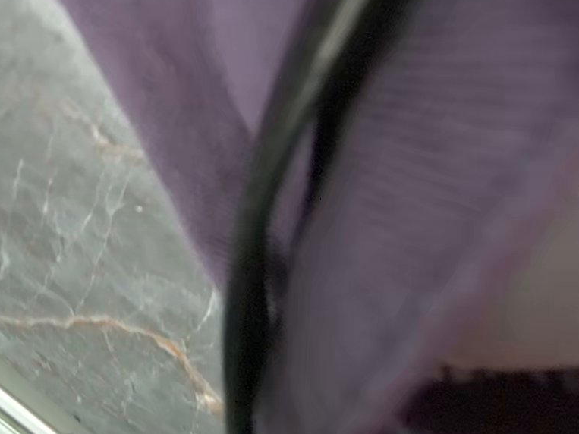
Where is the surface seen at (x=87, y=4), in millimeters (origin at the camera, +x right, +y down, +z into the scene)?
(-44, -44, 104)

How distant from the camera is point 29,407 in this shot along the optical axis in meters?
0.19

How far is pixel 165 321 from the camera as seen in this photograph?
0.16 m

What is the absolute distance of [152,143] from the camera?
0.12 meters

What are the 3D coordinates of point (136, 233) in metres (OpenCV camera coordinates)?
(-0.043, 0.004, 0.138)

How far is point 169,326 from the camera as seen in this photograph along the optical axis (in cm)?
15.7

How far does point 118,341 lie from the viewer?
163 millimetres

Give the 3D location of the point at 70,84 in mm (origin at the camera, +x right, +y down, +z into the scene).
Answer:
(-53, -30, 115)

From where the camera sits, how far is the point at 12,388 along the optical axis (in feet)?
0.60

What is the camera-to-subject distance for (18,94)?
0.12m

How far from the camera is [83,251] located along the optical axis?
143 millimetres

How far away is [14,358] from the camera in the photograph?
17.3cm
